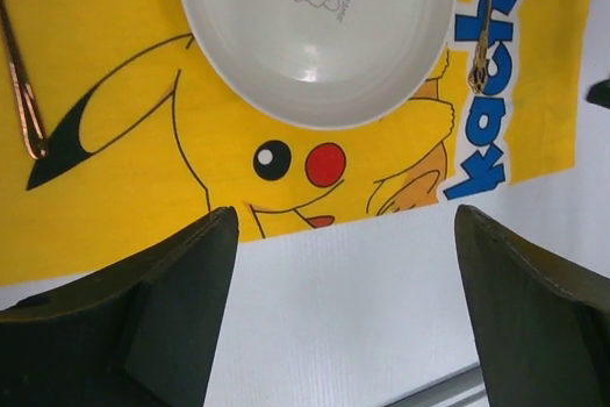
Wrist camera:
### How far to go forward till I'm level with the thin copper-coloured utensil near x=11, y=55?
around 11.9 cm

